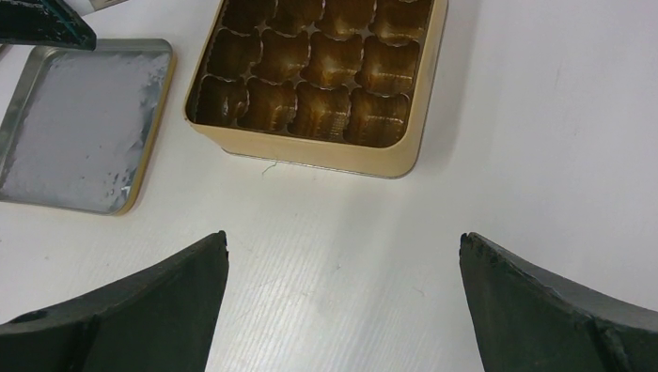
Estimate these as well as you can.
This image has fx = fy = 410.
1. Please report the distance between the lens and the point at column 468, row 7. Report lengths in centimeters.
34.8 cm
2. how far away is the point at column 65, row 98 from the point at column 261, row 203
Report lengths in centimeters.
26.5 cm
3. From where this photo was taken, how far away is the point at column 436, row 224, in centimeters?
30.1 cm
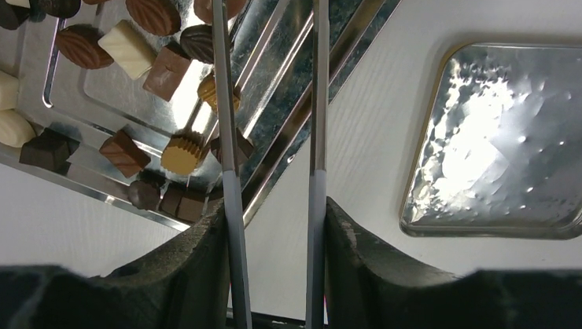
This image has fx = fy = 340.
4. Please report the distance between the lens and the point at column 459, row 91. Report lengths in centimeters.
26.1 cm
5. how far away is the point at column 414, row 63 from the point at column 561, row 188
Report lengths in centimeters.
19.3 cm
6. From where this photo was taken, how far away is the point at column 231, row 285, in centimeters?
12.2 cm
